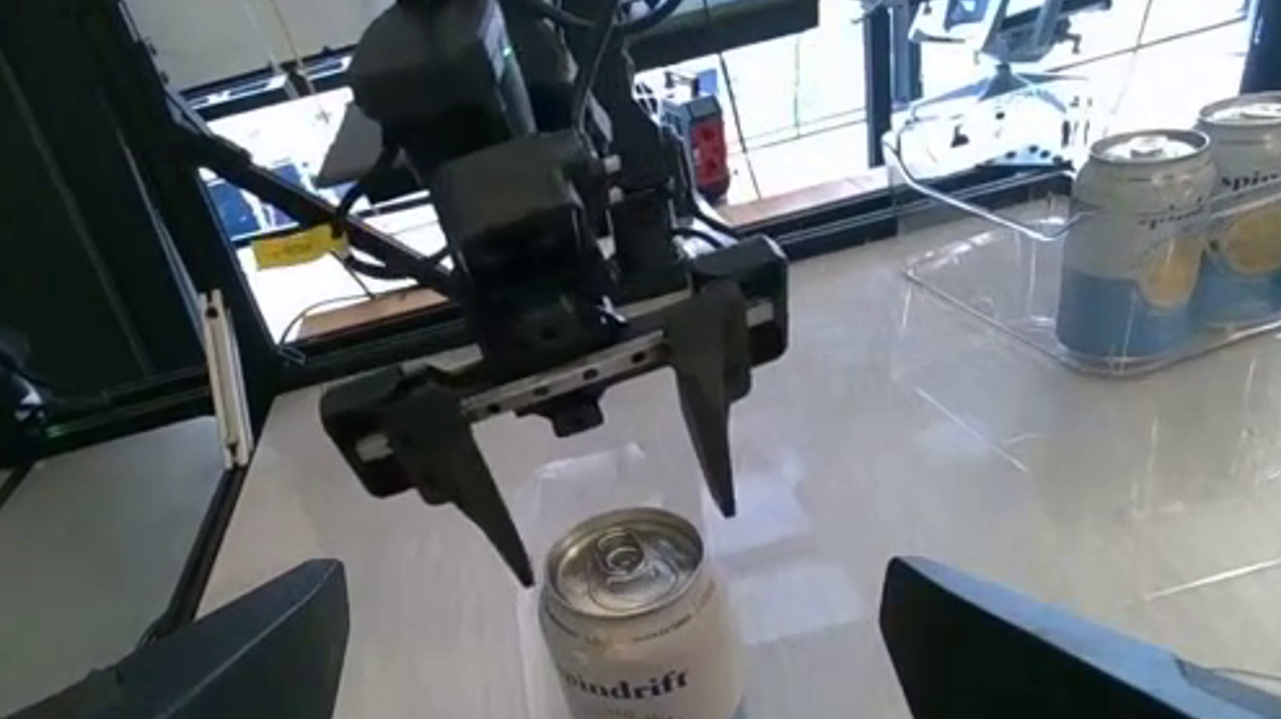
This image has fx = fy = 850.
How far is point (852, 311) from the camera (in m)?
0.65
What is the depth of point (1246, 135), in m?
0.45
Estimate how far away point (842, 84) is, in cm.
277.0
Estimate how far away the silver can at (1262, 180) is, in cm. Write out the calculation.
True size ≈ 12.6 cm
Opposite edges: (1261, 320), (1264, 95)
Size in the image = √((1264 − 1261)² + (320 − 95)²) = 225 px
Distance = focal length × true size / size in the image = 850 × 12.6 / 225 = 47.6 cm
